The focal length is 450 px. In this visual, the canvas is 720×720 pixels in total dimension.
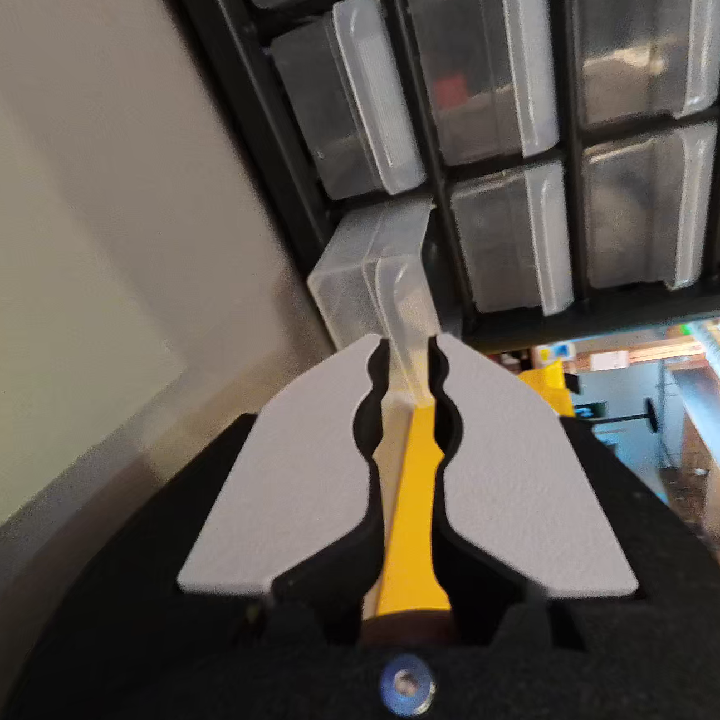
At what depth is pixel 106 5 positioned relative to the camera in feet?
0.400

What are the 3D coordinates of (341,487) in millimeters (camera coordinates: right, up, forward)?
(-3, -22, 78)

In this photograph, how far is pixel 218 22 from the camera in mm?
138

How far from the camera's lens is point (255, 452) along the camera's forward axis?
86 millimetres

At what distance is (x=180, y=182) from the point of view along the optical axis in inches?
5.34

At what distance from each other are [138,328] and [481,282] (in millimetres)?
125

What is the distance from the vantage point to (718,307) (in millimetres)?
152

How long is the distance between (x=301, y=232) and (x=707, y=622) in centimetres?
16.1

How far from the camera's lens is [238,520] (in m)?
0.074

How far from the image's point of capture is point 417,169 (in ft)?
0.525

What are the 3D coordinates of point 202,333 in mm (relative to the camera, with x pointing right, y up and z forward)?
(-43, 7, 132)

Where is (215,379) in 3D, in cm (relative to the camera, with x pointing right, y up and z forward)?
(-4.0, -0.6, 13.4)

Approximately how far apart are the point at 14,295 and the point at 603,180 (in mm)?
167

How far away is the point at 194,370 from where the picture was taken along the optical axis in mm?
127

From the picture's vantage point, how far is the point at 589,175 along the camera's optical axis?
0.150m
